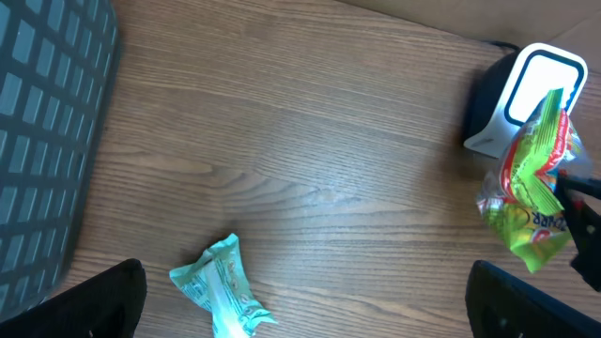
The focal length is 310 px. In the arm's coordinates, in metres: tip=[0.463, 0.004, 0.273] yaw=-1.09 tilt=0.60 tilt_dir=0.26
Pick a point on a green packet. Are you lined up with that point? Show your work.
Green packet: at (211, 281)
Spot straight below the gripper: (266, 226)
Offset right in the picture: about -0.057 m
Offset up in the picture: about -0.053 m
Picture right, in the arm's axes = (cos(yaw), sin(yaw)) = (cos(-1.09), sin(-1.09)) = (0.462, -0.887)
Picture up, in the arm's axes = (-sin(yaw), cos(yaw)) = (0.887, 0.462)
Move = offset right * picture right + offset up * picture up = -0.057 * (0.462, -0.887) + (-0.053) * (0.887, 0.462) = (-0.073, 0.026) m
New position = tip + move = (0.463, 0.004) + (-0.073, 0.026) = (0.390, 0.030) m
Length of the move = sqrt((-0.073)^2 + 0.026^2) = 0.077 m
Lined up (within 0.02 m)? 0.077 >= 0.02, so no
